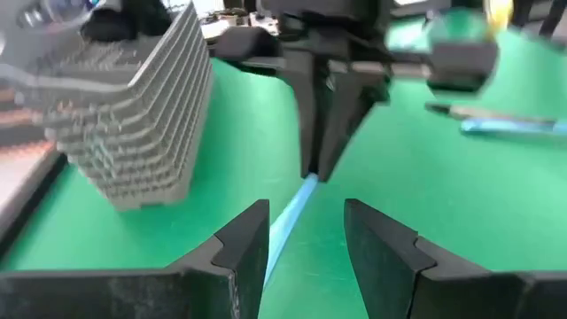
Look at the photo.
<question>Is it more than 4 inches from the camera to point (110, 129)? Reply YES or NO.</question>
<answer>YES.</answer>
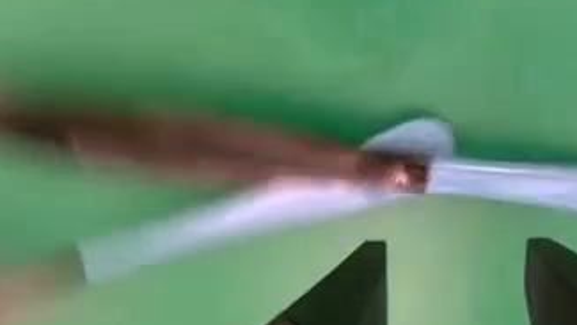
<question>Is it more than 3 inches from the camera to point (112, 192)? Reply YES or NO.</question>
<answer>YES.</answer>
